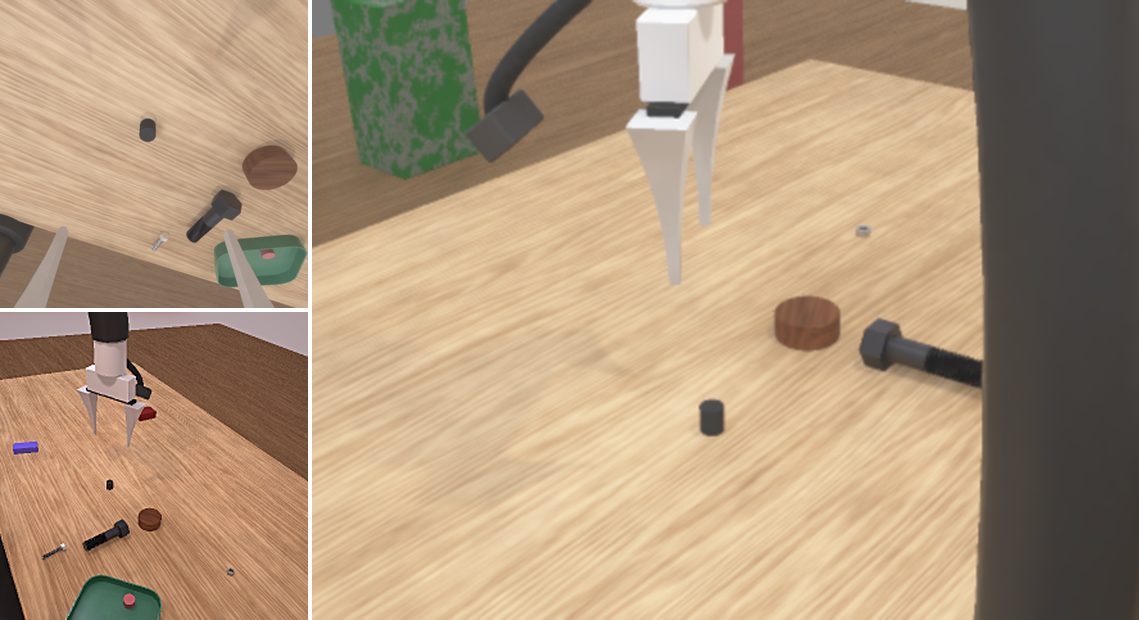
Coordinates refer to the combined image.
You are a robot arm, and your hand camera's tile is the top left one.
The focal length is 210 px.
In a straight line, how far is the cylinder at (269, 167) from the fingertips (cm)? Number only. 17.4
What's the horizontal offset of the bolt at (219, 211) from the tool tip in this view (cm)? right 9.1
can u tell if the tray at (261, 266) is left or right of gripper right
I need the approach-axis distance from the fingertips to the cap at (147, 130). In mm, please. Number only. 110
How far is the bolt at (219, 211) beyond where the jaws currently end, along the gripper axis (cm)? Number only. 10.1
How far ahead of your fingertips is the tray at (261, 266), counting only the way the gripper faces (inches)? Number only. 4.9
